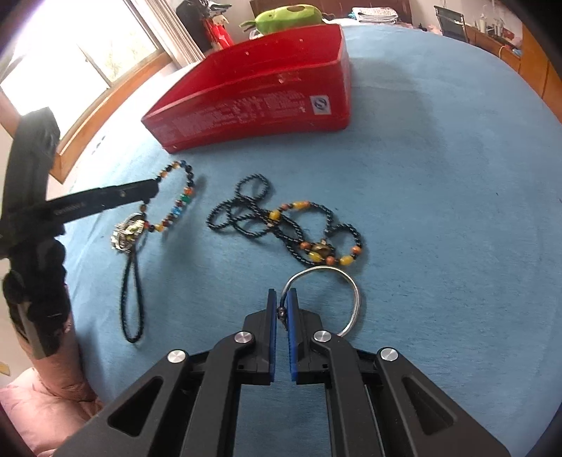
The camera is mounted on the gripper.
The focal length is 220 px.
- how far away is the spot at x=405, y=264 from the camera in this shot
Measure in inches. Digits only.
= 4.6
- Need depth of the spot at x=218, y=225 from the camera. Measure in inches. Digits only.
= 6.6
- For this image, determine the depth of the spot at x=228, y=257. Measure in inches. Digits only.
= 6.2
